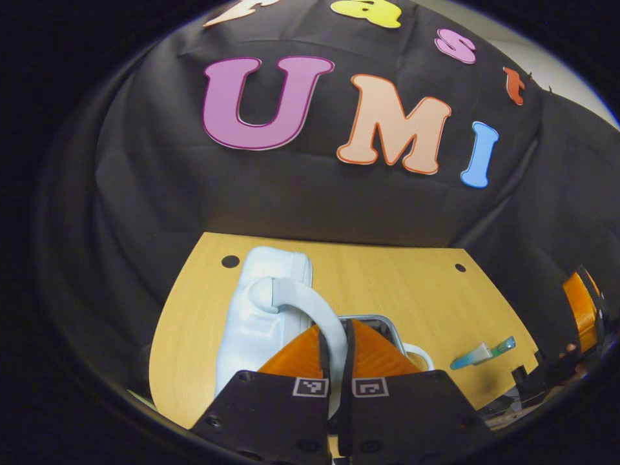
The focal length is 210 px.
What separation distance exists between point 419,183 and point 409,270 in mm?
330

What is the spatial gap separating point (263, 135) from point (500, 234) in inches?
41.12

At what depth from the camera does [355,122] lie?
441 mm

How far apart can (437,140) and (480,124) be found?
22.5 cm

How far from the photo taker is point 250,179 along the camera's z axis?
53.6cm

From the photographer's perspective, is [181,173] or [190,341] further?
[181,173]

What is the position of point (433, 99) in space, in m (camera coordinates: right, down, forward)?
(0.329, -0.444, 0.393)

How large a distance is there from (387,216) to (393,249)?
164 millimetres

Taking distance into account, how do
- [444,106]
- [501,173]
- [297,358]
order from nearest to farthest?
[297,358]
[444,106]
[501,173]

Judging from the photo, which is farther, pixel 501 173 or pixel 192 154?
pixel 501 173

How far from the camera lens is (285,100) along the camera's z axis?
384 mm

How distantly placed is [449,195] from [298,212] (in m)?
0.528

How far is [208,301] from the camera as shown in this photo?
43.9 cm

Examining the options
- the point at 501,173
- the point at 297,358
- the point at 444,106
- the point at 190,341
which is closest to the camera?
the point at 297,358

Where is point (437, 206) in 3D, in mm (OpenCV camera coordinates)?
(445, -107, 623)

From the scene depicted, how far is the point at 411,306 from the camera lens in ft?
1.595

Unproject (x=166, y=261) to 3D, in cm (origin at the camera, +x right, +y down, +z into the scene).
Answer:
(-59.6, 12.8, 69.6)

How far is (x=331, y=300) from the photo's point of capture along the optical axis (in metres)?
0.496

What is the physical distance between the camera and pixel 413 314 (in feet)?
1.508

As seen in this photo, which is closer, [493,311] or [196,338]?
[196,338]

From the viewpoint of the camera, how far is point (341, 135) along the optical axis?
46.4 cm

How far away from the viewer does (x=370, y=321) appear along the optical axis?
38.7 centimetres

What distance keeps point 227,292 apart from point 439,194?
731mm
